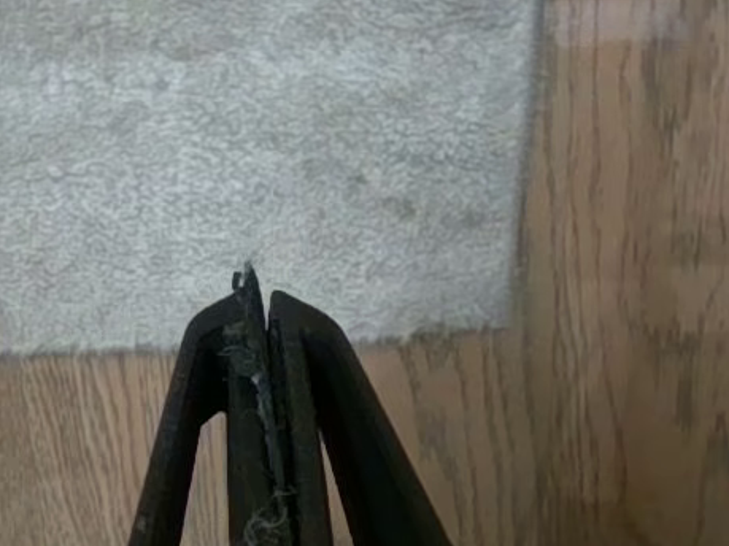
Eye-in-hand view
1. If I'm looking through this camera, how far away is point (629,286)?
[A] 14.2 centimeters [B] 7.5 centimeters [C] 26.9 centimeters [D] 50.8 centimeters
D
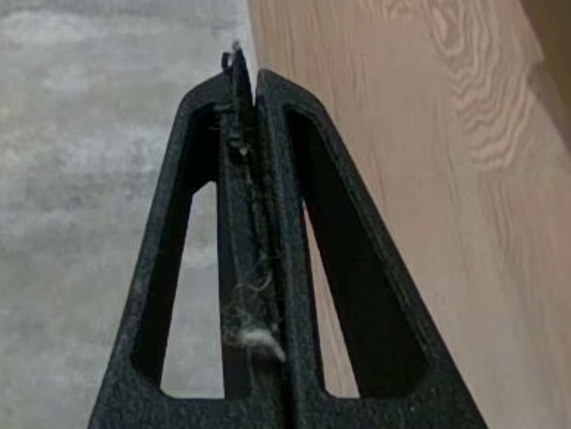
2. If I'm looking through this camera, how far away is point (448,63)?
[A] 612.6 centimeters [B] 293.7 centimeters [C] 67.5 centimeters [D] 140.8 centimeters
D
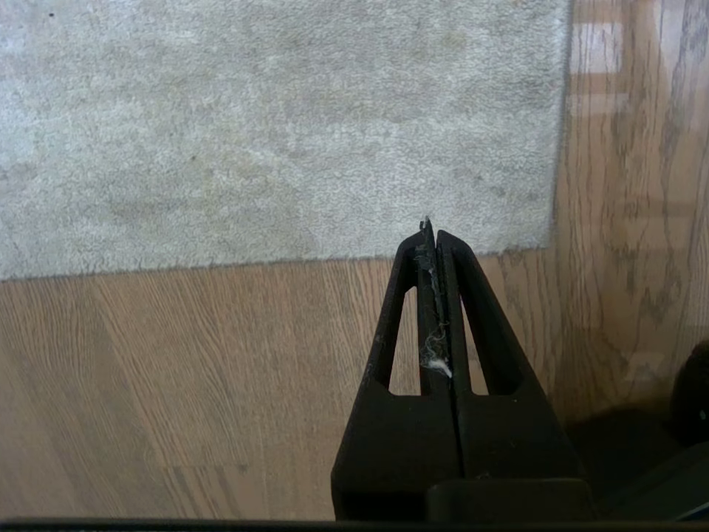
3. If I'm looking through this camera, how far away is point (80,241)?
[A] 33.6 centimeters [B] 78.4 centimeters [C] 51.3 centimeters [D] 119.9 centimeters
C
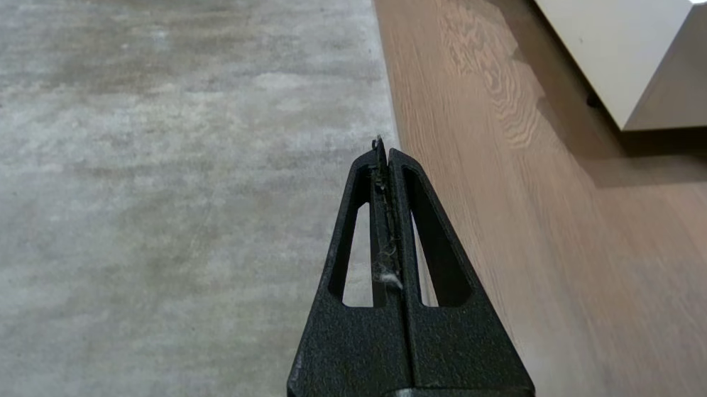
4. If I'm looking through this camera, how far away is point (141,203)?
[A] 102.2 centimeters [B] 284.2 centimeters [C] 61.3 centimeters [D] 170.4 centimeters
A
